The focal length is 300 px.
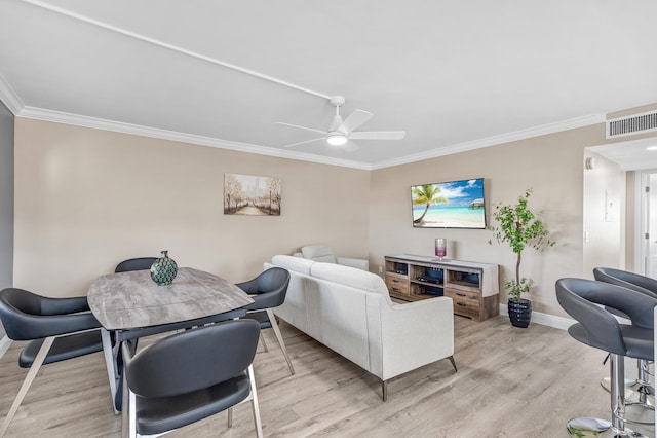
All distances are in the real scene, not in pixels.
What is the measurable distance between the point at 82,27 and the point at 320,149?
135 inches

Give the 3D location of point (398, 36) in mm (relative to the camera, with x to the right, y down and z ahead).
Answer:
(455, -1178, 1956)

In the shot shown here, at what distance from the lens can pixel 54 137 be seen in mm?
3471

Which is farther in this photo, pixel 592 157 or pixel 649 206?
pixel 649 206

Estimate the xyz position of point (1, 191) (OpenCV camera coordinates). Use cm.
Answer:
(-317, -26, 293)

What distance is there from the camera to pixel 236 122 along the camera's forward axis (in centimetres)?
369

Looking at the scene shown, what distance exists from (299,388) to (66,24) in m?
2.91

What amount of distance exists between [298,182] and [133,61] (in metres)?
3.23

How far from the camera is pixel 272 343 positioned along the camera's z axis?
127 inches

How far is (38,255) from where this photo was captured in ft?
11.1

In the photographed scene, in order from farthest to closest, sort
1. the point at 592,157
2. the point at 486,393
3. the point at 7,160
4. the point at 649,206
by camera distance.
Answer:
1. the point at 649,206
2. the point at 592,157
3. the point at 7,160
4. the point at 486,393

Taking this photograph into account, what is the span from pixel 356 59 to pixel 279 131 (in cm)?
200

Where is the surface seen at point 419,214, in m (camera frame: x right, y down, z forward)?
(1.57, -0.08, 5.23)

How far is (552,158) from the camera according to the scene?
3711 millimetres

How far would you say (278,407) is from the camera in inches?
83.3

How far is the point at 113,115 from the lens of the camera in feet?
11.4

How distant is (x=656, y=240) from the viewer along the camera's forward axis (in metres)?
4.40

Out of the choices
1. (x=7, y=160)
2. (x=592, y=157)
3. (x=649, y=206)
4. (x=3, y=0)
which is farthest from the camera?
(x=649, y=206)

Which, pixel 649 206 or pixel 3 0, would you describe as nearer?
pixel 3 0

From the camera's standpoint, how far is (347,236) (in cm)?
597

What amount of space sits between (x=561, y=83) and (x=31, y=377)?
14.4 ft

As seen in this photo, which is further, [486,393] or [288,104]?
[288,104]

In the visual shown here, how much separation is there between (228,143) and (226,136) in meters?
0.29
